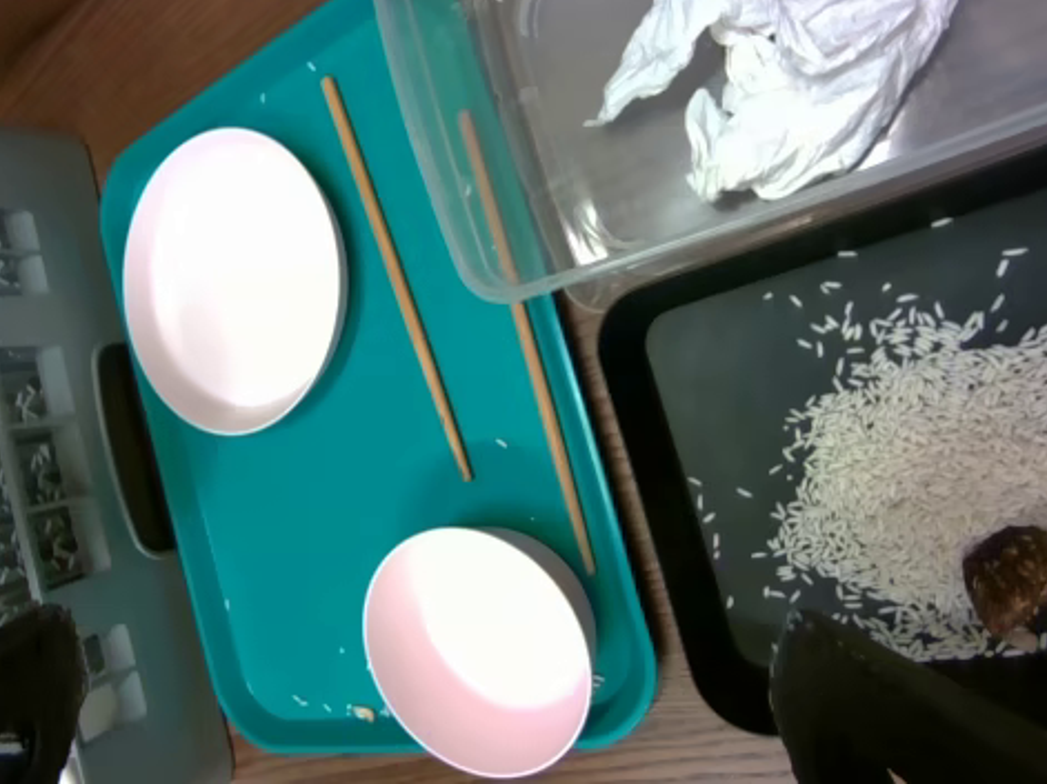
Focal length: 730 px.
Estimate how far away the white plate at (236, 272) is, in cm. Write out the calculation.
True size ~ 18.4 cm
Edges: (235, 129), (235, 434)
Size in the image = 434 - 129 = 305 px
Depth = focal length * true size / size in the image = 730 * 18.4 / 305 = 44.0 cm
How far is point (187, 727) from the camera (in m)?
0.485
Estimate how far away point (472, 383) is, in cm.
37.9
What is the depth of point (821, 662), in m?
0.084
